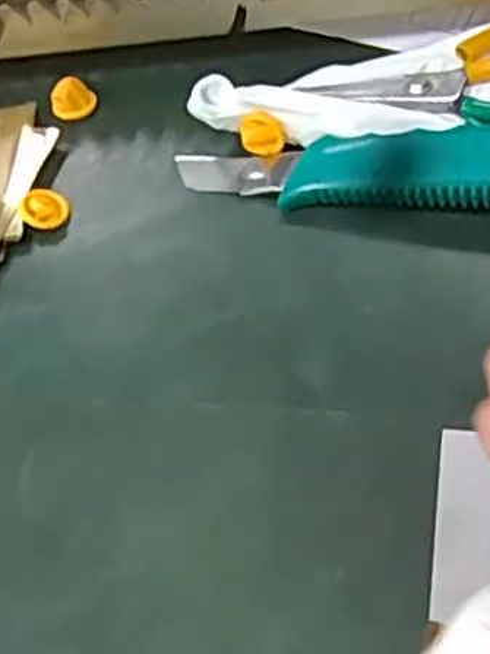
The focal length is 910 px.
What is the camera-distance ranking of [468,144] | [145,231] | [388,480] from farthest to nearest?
[145,231] → [468,144] → [388,480]

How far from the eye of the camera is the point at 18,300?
38.6 cm

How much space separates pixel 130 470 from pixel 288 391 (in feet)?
0.202

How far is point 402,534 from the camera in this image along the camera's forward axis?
0.307 m

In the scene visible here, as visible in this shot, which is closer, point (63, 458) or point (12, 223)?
point (63, 458)

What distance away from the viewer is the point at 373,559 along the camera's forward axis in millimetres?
304

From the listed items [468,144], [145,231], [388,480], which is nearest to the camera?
[388,480]

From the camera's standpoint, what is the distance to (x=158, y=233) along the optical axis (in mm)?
394

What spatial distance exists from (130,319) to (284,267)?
0.064 m

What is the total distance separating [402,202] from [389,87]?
65mm

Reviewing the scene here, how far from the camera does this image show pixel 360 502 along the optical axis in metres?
0.314

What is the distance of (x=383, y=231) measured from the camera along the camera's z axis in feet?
1.214

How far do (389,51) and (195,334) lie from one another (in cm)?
17.2

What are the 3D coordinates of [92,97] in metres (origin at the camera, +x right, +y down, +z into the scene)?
(-0.073, -0.111, 0.442)

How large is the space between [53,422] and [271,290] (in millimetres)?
94

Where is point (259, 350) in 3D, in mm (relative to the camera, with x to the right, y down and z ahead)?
(6, 8, 353)

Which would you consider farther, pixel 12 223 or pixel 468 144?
pixel 12 223

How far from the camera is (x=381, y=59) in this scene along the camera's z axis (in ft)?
1.338

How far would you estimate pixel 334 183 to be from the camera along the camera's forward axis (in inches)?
14.80

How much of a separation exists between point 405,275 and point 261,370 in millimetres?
68

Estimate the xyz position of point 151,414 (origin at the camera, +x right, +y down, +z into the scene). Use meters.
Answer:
(-0.033, 0.031, 0.349)

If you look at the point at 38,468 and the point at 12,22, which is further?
the point at 12,22

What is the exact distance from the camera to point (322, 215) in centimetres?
38.0
